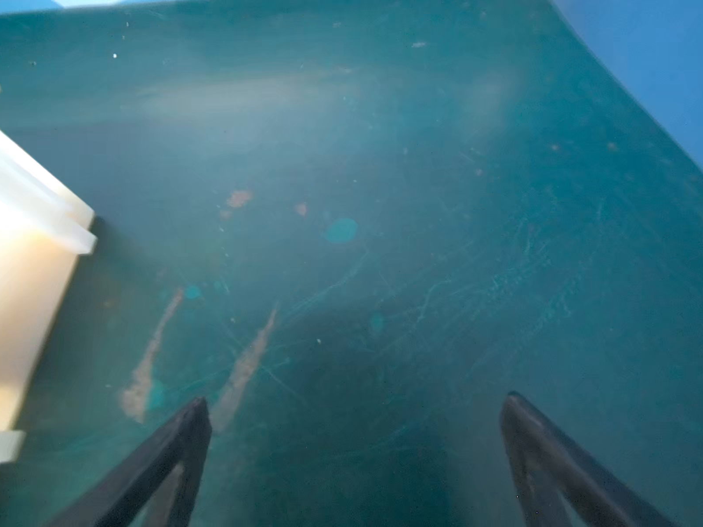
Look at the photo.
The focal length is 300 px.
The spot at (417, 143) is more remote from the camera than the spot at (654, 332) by six centimetres.
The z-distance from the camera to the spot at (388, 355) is fourteen centimetres.
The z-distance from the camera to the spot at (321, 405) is thirteen centimetres.
